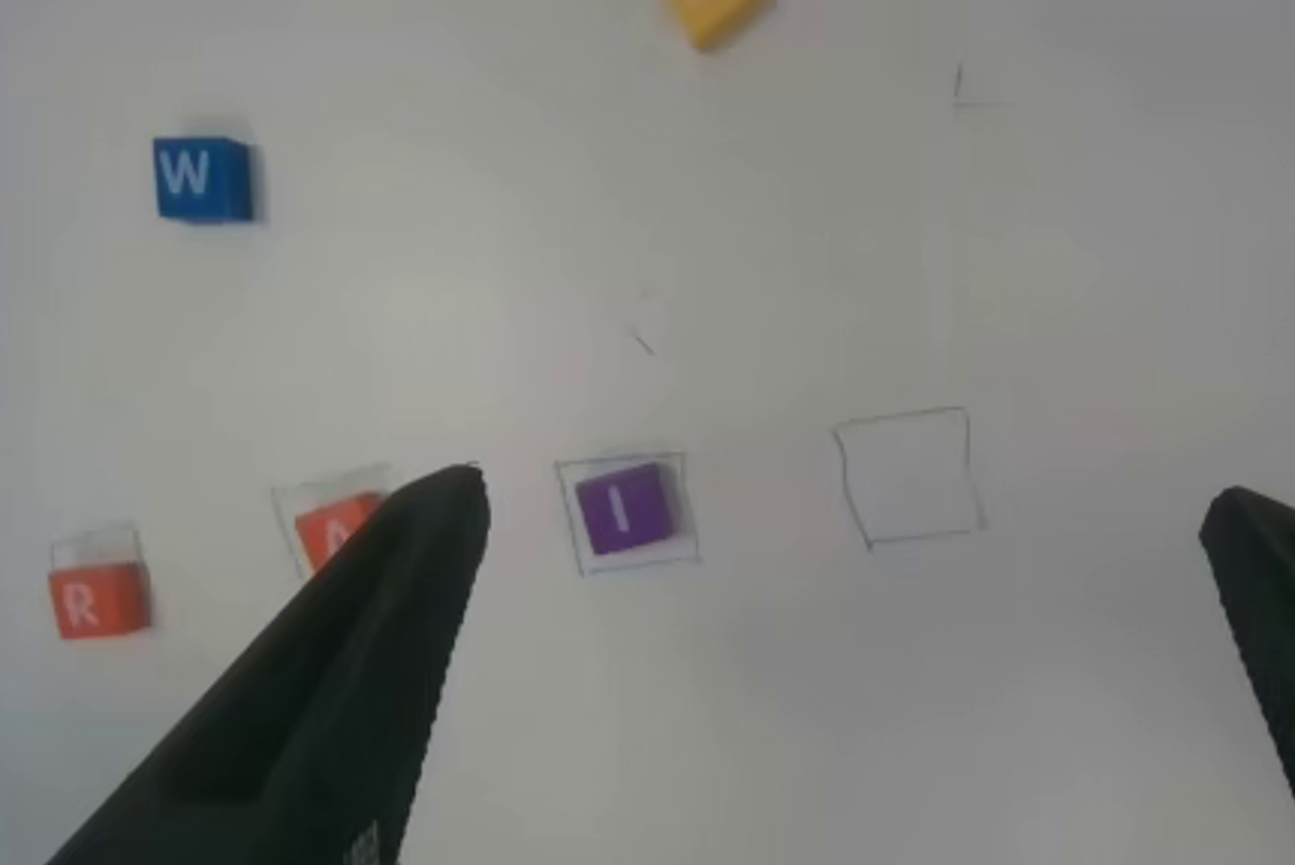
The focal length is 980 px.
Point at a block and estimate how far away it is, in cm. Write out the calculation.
Location: (206, 185)
Opposite edges: (203, 140), (203, 221)
Size in pixels = 221 - 140 = 81 px
True size: about 2.9 cm
Distance = focal length * true size / size in pixels = 980 * 2.9 / 81 = 35.1 cm
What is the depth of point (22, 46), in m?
0.380
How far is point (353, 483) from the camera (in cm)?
39.6
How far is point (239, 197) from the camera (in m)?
0.374
